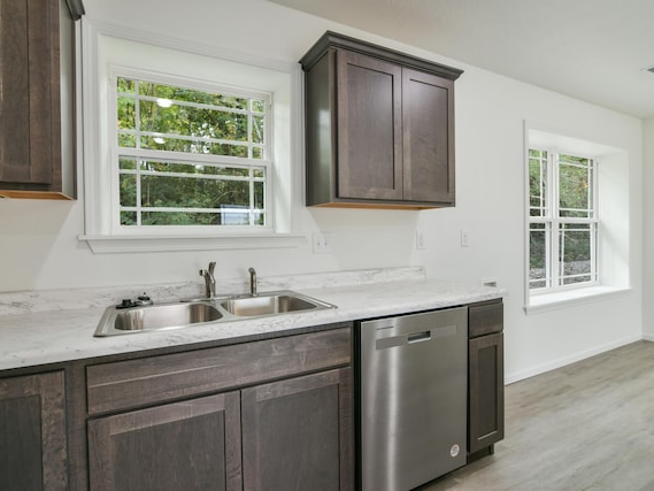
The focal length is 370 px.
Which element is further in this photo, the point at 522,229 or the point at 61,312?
the point at 522,229

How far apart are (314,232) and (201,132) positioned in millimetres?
884

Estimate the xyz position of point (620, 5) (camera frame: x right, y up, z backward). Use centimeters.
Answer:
(172, 141, -211)

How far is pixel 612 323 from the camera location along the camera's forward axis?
13.0ft

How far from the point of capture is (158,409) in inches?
48.8

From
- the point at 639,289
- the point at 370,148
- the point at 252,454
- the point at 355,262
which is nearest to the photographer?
the point at 252,454

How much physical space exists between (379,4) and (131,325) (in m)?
2.15

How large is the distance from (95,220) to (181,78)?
3.05ft

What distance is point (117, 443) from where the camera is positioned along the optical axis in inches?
47.0

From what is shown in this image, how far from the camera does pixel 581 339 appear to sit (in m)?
3.65

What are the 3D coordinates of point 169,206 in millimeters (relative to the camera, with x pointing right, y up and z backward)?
(-882, 220, -2089)

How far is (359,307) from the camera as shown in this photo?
1634 millimetres

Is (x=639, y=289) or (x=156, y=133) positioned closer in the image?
(x=156, y=133)

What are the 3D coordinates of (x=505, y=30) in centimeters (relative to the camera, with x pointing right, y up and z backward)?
(116, 140, -237)

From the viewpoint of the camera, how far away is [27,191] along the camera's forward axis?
136cm

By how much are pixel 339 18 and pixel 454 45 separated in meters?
0.88

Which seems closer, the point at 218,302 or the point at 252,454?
the point at 252,454

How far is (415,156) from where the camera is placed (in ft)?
7.10

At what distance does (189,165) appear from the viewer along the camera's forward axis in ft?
7.00

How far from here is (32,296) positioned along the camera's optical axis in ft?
5.30

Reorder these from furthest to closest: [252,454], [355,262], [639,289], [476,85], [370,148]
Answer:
[639,289] → [476,85] → [355,262] → [370,148] → [252,454]

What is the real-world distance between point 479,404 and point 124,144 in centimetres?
238

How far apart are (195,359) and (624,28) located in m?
3.19
